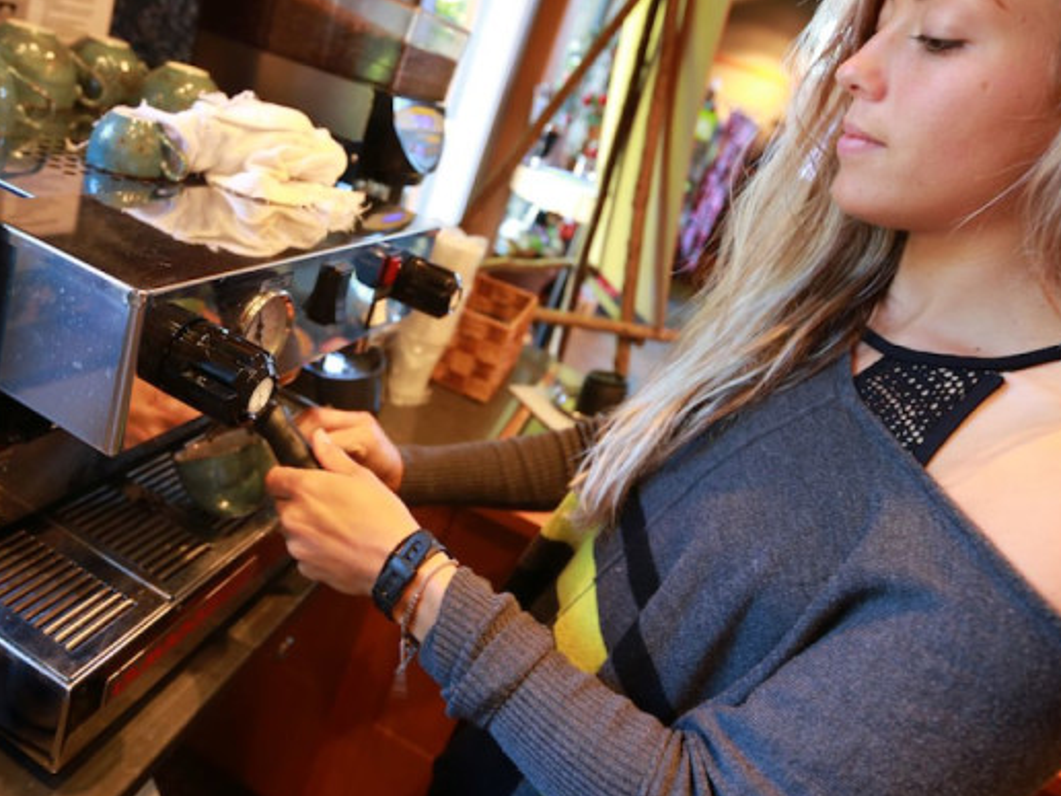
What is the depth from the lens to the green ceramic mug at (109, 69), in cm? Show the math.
Edges: (77, 67), (148, 67)
Real size parallel to the image plane ≈ 9.1 cm
Apparent size = 148 − 77 = 71 px
Focal length ≈ 770 px
Distance = focal length × real size ÷ apparent size = 770 × 9.1 ÷ 71 = 98.7 cm
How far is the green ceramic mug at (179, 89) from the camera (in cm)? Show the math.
Edges: (140, 90), (218, 90)
Real size parallel to the image plane ≈ 9.4 cm
Apparent size = 218 − 140 = 78 px
Distance = focal length × real size ÷ apparent size = 770 × 9.4 ÷ 78 = 92.8 cm
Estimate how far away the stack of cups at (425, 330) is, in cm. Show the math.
Edges: (466, 233), (394, 407)
Real size parallel to the image plane ≈ 35.2 cm
Apparent size = √((466 − 394)² + (407 − 233)²) = 188 px
Distance = focal length × real size ÷ apparent size = 770 × 35.2 ÷ 188 = 144.2 cm
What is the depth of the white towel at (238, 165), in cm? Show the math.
Edges: (149, 220), (359, 219)
Real size parallel to the image plane ≈ 21.5 cm
Apparent size = √((359 − 149)² + (220 − 219)²) = 210 px
Distance = focal length × real size ÷ apparent size = 770 × 21.5 ÷ 210 = 78.8 cm
